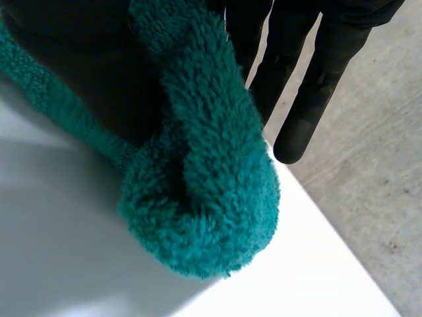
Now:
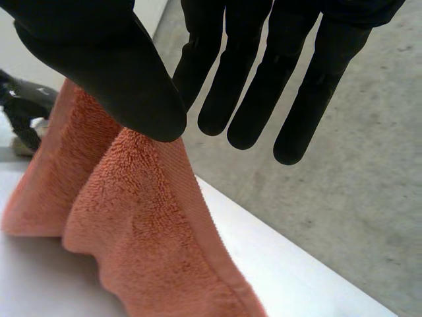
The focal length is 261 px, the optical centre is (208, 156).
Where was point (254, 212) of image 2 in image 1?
[322, 206]
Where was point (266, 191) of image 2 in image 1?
[348, 186]
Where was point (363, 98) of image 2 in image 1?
out of view
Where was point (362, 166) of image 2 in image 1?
out of view
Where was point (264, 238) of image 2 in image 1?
[334, 239]
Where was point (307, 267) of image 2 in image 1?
[381, 300]
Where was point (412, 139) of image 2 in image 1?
out of view
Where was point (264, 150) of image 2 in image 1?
[367, 137]
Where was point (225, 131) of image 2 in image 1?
hidden
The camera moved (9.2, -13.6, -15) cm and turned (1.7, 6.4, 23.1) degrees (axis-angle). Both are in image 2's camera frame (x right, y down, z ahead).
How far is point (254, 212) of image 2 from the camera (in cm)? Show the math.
Same point in image 1: (322, 206)
Lens distortion: small
Without the rotation = (322, 206) rotated by (-1.7, -6.4, -23.1) degrees = (301, 170)
Disparity in x = 301 - 254 = 47 px
Pixels from centre = 301 - 208 = 93 px
Depth = (focal length × move right - pixels from centre × move ahead) / disparity = (261 × 9.2 - 93 × (-15)) / 47 = (2401.2 - (-1395)) / 47 = 3796.2 / 47 = 80.8 cm
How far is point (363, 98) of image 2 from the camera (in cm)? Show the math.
Same point in image 1: out of view, so can't triangulate
Estimated depth ≈ 66.0 cm
